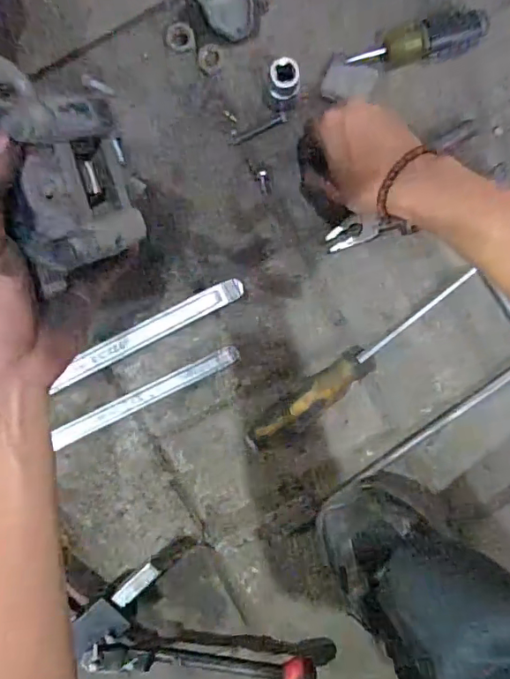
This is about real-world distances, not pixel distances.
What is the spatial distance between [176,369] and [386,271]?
0.220 meters

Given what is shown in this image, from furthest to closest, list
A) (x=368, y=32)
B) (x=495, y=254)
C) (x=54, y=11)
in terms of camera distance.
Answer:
(x=368, y=32) → (x=54, y=11) → (x=495, y=254)

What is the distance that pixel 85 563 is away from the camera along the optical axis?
0.483 metres

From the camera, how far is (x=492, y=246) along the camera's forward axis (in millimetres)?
341

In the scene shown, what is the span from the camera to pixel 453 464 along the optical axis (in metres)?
0.522

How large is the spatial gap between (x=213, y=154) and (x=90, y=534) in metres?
0.376

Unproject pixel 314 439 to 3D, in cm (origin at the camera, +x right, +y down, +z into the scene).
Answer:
(5.9, 9.9, 50.9)

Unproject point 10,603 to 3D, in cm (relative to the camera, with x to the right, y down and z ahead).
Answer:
(-11.6, 12.5, 24.4)

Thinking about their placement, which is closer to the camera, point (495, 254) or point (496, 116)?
point (495, 254)

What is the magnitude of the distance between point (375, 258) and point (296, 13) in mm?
239

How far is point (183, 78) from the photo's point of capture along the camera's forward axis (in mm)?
477

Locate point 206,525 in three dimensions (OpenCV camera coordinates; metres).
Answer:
(-0.048, 0.180, 0.502)

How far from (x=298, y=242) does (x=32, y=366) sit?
292 mm

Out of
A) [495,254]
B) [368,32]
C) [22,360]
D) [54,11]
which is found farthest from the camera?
[368,32]

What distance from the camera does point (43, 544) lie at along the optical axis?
26.3 centimetres

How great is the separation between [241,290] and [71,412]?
0.190 meters

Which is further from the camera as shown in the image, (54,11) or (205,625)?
(205,625)

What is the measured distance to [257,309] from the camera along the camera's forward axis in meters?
0.493

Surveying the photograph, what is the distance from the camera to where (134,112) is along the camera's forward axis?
477 mm

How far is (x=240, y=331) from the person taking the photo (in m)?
0.493

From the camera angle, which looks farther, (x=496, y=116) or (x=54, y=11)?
(x=496, y=116)

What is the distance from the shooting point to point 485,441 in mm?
524

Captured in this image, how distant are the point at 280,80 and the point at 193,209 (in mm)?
135
